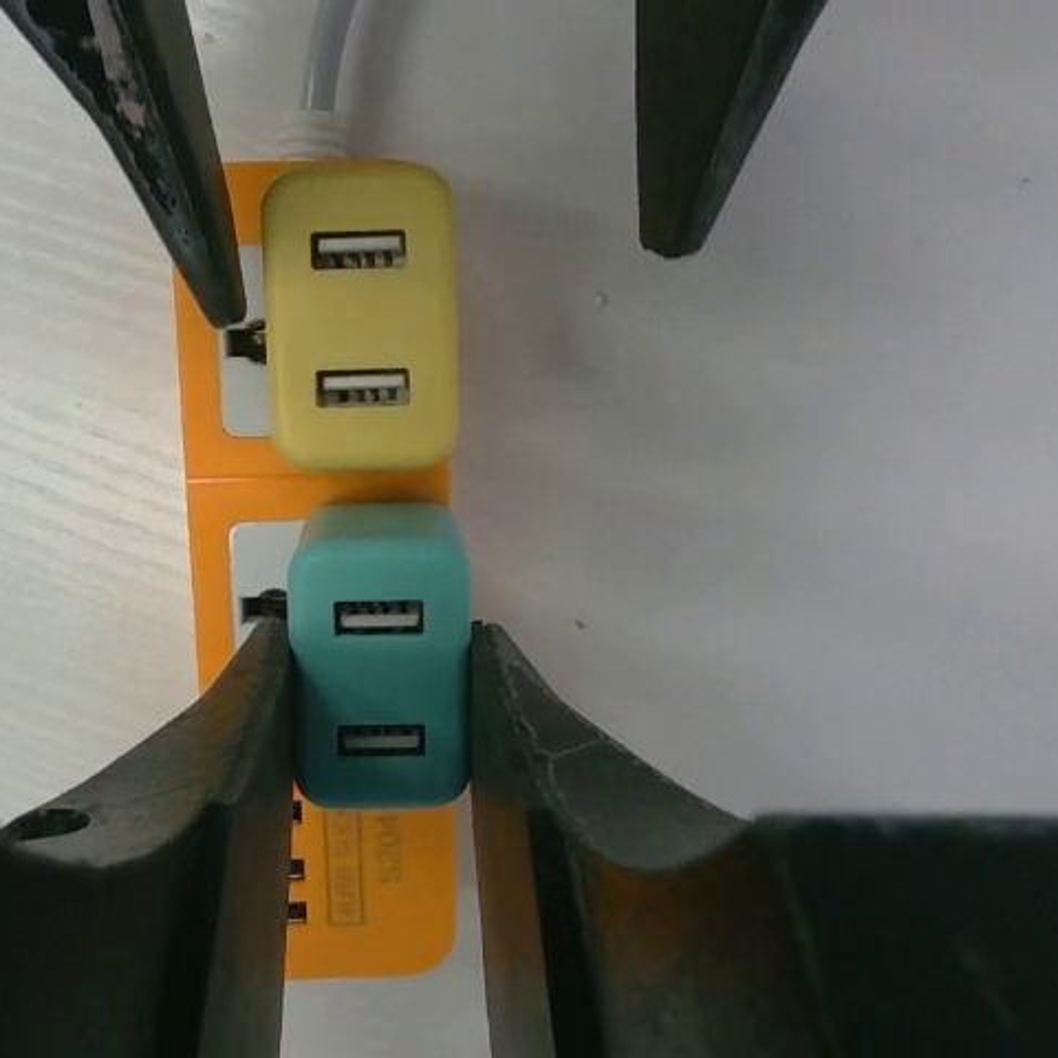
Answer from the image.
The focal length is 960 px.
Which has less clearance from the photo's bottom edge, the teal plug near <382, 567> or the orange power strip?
The orange power strip

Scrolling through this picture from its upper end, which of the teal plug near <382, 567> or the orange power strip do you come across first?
The teal plug

